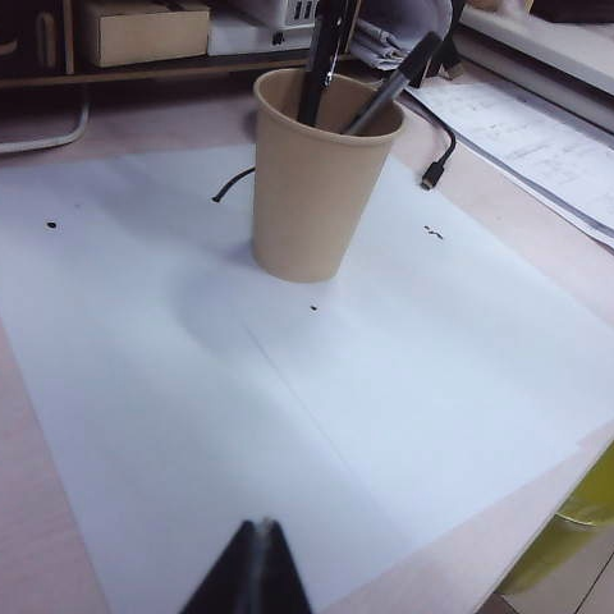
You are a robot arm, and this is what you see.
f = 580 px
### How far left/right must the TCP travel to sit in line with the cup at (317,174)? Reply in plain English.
The lateral move that lines the hand up with the cup at (317,174) is 0.006m to the right.

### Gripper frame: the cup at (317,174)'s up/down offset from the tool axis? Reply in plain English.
In gripper coordinates, the vertical delta from the gripper's pointing axis to the cup at (317,174) is 0.003m up.

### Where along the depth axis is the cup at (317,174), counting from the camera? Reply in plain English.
From the lens, the cup at (317,174) is about 0.268m away.

